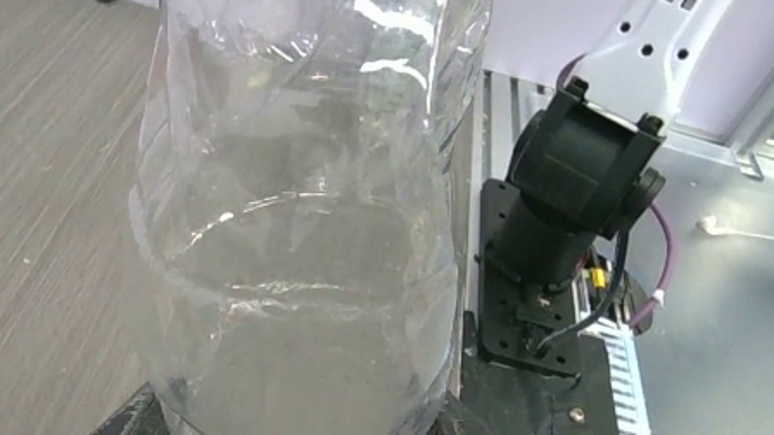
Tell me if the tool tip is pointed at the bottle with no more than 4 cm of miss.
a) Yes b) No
b
